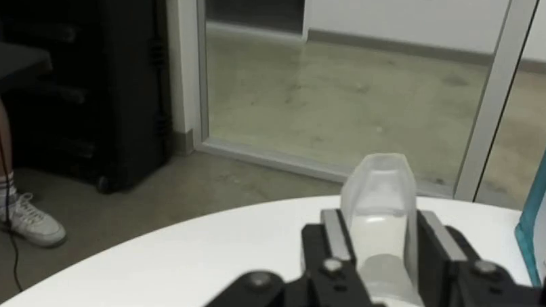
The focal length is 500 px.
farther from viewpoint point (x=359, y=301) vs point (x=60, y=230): Point (x=60, y=230).
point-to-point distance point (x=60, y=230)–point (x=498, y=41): 1.50 m.
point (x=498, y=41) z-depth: 1.59 m.
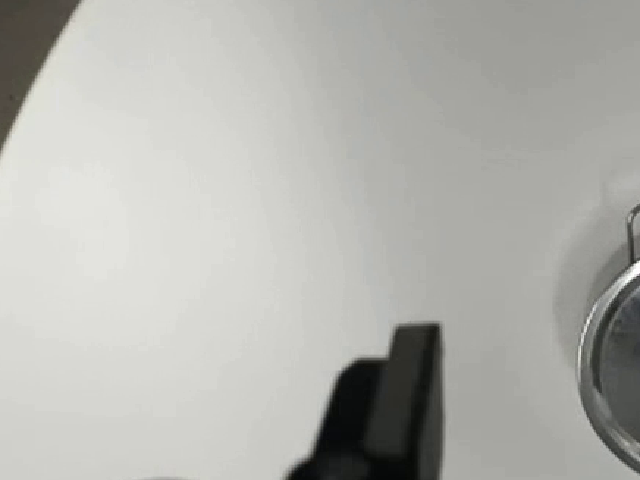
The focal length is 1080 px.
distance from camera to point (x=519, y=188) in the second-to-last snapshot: 1.94 m.
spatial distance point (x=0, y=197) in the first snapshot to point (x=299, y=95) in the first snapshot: 1.34 m.
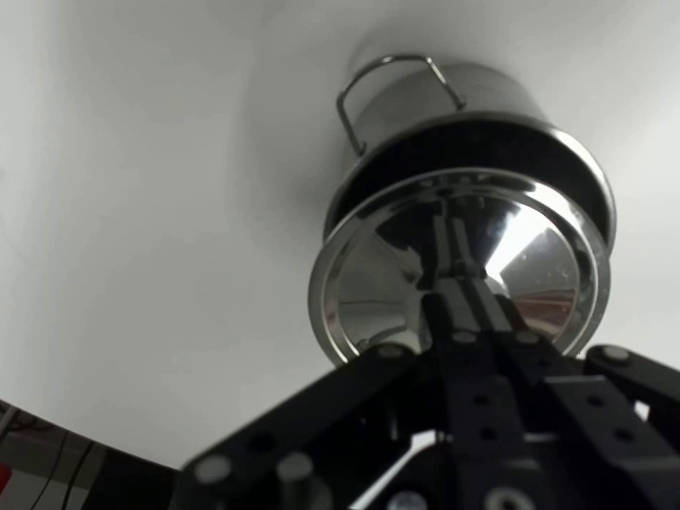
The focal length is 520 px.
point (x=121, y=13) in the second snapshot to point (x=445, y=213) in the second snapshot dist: 0.16 m.
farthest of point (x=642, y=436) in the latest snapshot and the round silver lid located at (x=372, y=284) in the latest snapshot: The round silver lid located at (x=372, y=284) in the latest snapshot.
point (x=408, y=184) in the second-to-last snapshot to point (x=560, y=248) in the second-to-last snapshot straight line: 0.07 m.
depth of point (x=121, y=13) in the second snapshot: 0.49 m.
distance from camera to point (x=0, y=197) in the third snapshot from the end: 1.62 m.
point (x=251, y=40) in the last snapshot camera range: 0.21 m.
